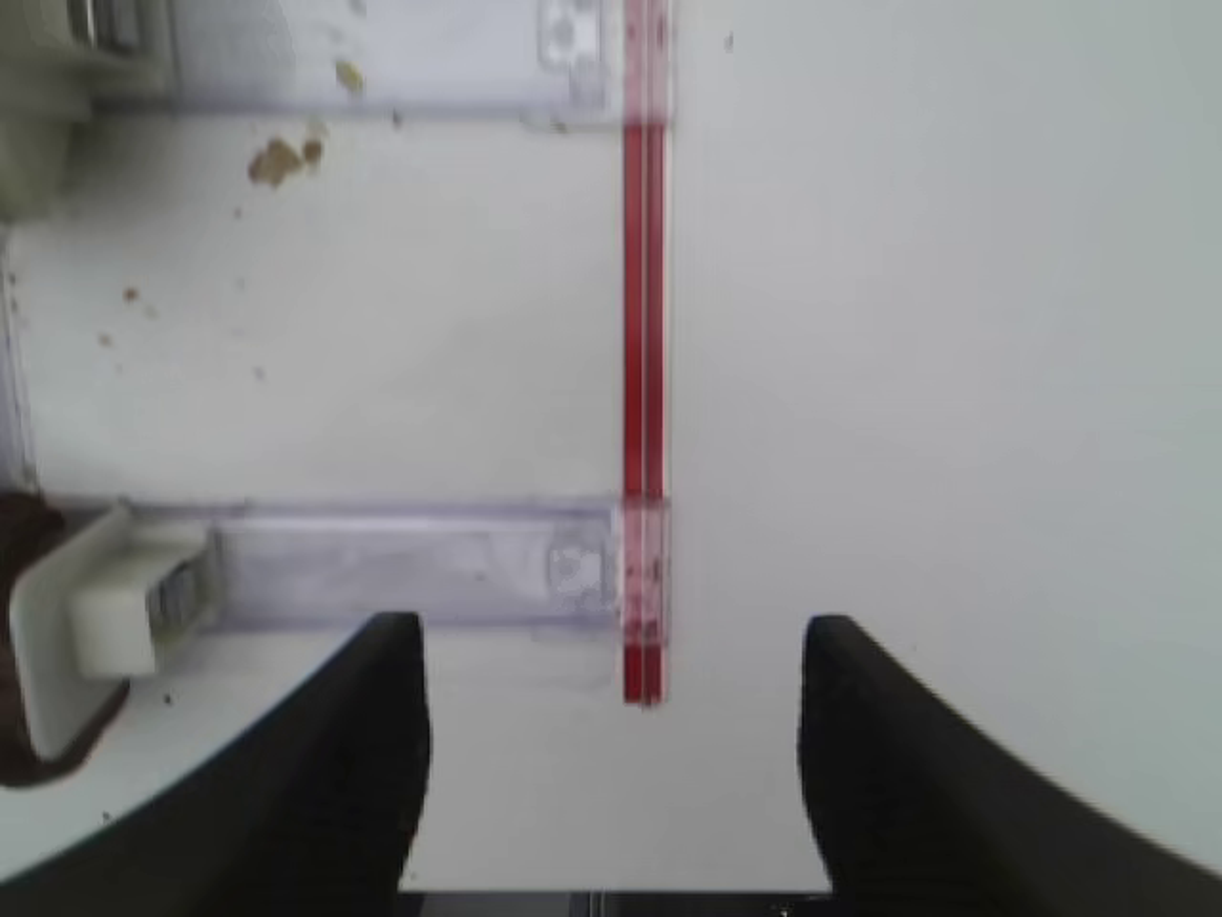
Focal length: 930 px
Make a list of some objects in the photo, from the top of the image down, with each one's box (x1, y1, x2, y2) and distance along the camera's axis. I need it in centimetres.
1. red strip: [624, 0, 668, 707]; 22.5 cm
2. clear plastic strip: [168, 0, 670, 124]; 22.1 cm
3. clear plastic strip: [137, 502, 622, 630]; 24.5 cm
4. white plastic block: [69, 533, 216, 678]; 20.4 cm

